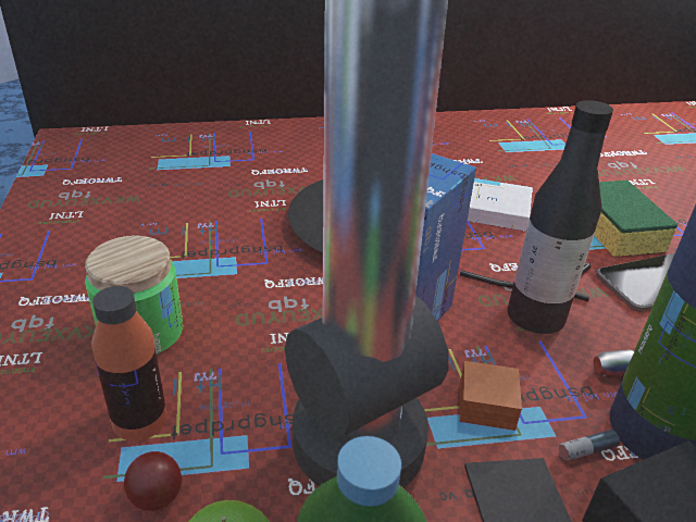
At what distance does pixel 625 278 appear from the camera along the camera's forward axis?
2.436ft

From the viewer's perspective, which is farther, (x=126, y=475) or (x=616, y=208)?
(x=616, y=208)

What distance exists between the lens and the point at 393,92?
0.340m

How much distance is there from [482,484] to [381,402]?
13.1 centimetres

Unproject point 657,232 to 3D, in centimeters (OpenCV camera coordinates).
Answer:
(36.1, -3.4, 77.9)

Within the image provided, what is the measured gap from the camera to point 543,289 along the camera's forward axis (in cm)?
64.3

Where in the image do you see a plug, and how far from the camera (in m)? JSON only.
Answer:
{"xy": [612, 362], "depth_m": 0.614}

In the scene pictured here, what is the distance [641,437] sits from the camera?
0.544 m

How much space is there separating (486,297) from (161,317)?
347 mm

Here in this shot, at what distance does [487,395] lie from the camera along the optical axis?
564 mm

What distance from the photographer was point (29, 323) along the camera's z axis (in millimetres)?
648

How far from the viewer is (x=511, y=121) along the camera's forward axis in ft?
3.628

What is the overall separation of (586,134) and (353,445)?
373mm

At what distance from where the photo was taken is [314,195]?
851mm

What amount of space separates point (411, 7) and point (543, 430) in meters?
0.396

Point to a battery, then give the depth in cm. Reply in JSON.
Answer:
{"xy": [588, 445], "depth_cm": 54.4}

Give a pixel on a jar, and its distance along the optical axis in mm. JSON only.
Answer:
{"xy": [143, 276], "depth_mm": 566}

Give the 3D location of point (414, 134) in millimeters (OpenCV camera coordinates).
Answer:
(36, -70, 359)

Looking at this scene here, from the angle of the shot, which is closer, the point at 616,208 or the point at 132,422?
the point at 132,422

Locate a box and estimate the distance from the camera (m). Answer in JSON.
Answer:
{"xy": [500, 204], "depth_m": 0.838}
